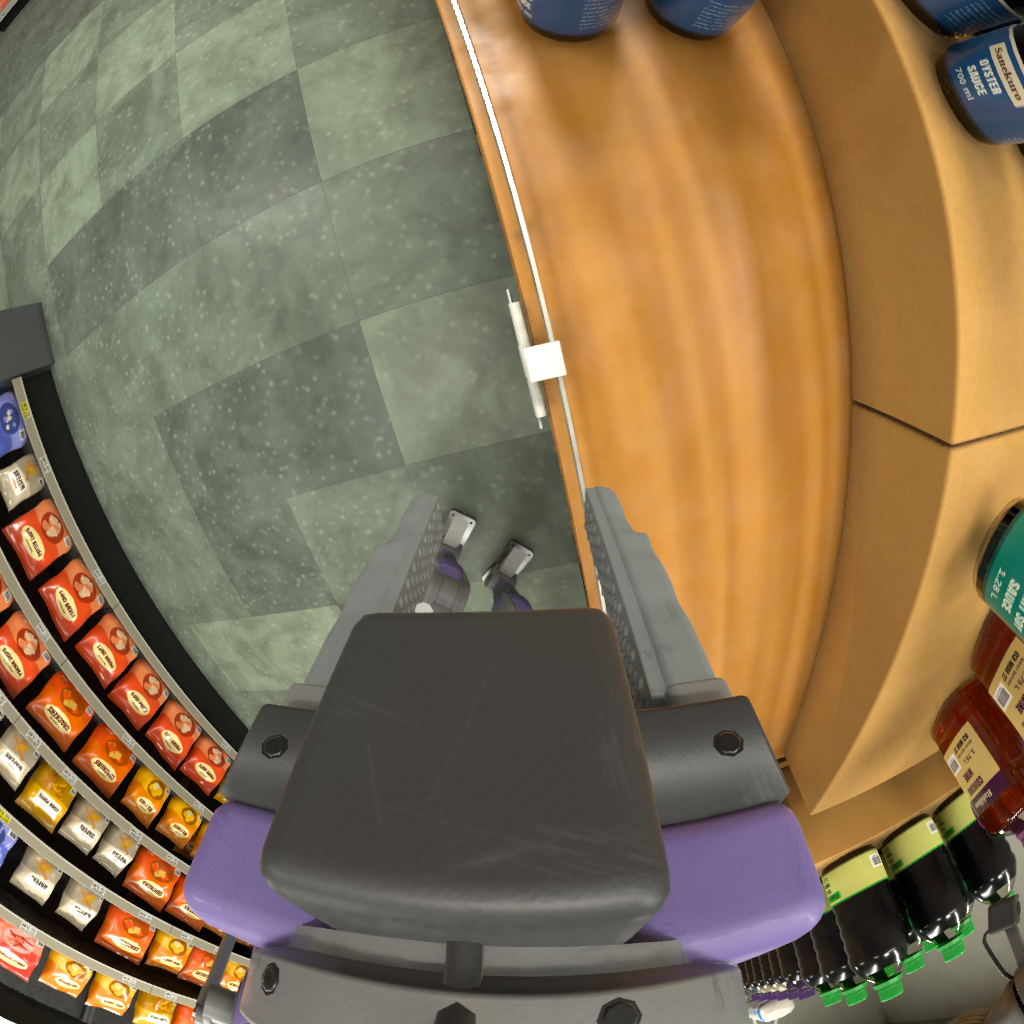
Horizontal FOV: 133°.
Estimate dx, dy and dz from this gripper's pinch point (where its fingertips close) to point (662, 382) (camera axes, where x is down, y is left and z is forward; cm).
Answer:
(-9.9, -11.6, 14.8)

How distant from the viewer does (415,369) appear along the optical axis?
1117mm

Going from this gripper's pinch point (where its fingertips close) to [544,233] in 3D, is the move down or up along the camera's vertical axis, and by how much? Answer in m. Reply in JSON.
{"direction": "up", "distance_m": 0.198}

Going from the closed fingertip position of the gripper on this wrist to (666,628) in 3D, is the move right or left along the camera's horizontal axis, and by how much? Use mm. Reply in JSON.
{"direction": "right", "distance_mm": 33}

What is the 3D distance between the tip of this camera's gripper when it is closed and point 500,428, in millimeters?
1044

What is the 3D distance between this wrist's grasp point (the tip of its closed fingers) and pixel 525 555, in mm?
1174

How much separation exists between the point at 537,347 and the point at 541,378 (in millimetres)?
21

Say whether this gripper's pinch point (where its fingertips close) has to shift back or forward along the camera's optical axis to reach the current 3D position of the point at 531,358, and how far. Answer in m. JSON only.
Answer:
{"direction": "forward", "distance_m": 0.111}

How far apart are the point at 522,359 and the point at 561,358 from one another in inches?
1.55

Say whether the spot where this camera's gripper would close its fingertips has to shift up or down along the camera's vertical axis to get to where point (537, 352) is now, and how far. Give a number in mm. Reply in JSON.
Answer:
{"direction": "up", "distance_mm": 105}

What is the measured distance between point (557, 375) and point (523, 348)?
0.029 metres

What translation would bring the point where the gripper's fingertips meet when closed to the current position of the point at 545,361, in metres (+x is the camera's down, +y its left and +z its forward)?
(-0.099, -0.022, 0.111)

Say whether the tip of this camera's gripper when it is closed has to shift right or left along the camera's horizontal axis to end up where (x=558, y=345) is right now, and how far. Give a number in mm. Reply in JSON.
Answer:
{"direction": "right", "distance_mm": 30}

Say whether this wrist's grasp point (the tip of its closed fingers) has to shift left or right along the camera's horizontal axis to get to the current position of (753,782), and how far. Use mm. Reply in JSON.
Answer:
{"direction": "right", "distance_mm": 32}

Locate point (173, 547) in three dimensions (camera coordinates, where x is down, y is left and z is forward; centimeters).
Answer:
(14.2, 135.5, 139.8)

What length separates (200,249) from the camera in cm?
92.9

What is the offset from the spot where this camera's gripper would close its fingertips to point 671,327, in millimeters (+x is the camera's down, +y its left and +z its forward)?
(-139, -120, 129)

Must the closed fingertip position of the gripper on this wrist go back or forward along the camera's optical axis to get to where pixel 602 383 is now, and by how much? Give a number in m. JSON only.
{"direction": "forward", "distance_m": 0.150}

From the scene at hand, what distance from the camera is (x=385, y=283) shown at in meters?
1.012

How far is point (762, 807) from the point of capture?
0.135 ft
